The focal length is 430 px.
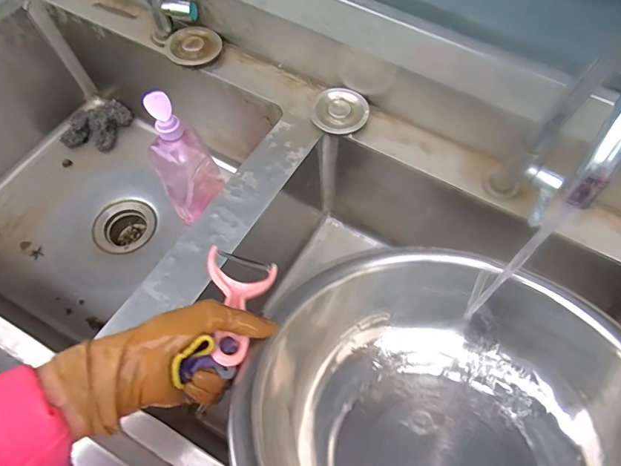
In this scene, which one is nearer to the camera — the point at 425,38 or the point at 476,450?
the point at 476,450

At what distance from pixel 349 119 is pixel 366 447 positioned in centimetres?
41.8

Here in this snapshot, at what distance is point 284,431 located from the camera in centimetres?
36.6

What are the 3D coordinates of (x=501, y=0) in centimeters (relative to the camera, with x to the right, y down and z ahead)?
(21.8, -26.5, 47.3)

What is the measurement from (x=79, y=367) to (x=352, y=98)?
0.475 metres

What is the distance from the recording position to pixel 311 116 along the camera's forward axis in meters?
0.615

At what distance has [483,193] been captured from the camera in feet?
1.833

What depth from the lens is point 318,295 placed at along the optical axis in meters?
0.423

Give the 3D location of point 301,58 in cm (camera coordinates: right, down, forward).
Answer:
(-1.2, -26.8, 66.5)

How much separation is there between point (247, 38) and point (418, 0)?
278 mm

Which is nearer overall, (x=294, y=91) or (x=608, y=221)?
(x=608, y=221)

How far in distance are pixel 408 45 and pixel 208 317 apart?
0.436 meters

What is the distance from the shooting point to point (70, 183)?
0.882 metres

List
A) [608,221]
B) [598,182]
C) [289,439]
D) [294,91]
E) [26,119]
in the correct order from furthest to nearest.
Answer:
1. [26,119]
2. [294,91]
3. [608,221]
4. [289,439]
5. [598,182]

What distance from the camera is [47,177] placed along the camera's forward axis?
2.838 feet

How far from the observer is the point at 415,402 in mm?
450

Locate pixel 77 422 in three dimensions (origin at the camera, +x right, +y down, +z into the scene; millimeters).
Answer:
(-155, 127, 303)

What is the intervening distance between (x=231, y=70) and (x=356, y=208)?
309mm

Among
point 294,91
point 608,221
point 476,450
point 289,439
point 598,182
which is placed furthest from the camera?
point 294,91

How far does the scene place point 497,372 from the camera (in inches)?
18.09

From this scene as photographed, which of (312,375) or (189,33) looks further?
(189,33)

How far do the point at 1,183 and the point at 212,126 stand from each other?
395mm

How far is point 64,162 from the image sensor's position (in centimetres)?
88.3
